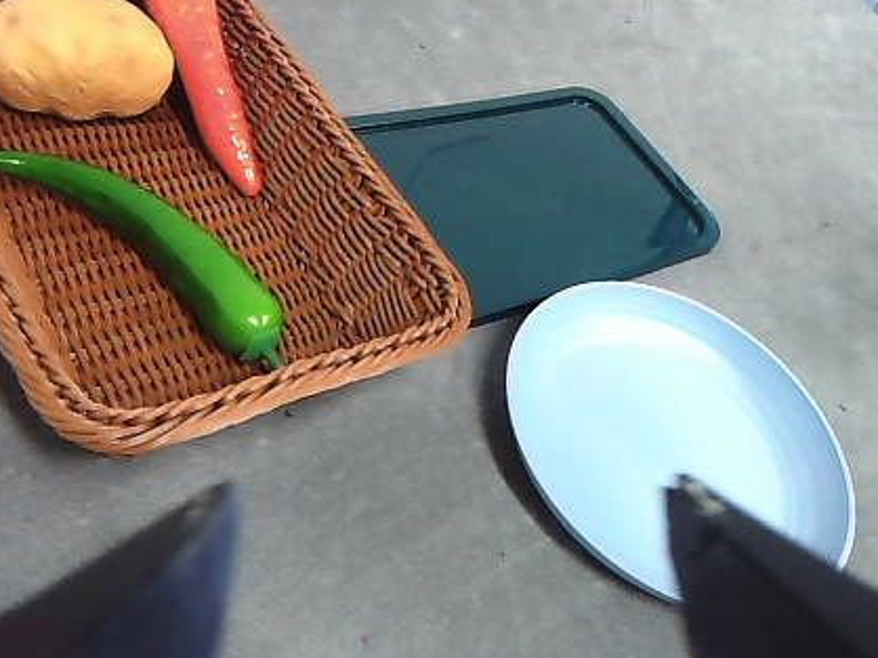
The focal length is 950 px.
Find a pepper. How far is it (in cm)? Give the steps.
Position in the image: (156, 240)
Edge pixels: (34, 153), (282, 341)
Apparent size = √((282 - 34)² + (341 - 153)²) = 311 px
Actual size ≈ 14.3 cm
Distance = focal length × actual size / apparent size = 950 × 14.3 / 311 = 43.7 cm
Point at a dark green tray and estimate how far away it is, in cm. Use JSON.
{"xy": [536, 196], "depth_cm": 60.1}
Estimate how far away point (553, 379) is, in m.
0.509
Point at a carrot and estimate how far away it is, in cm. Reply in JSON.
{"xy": [204, 32], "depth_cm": 49.1}
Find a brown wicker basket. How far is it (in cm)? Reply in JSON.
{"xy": [356, 244], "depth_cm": 46.5}
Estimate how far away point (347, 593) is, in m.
0.392
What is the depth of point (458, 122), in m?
0.621
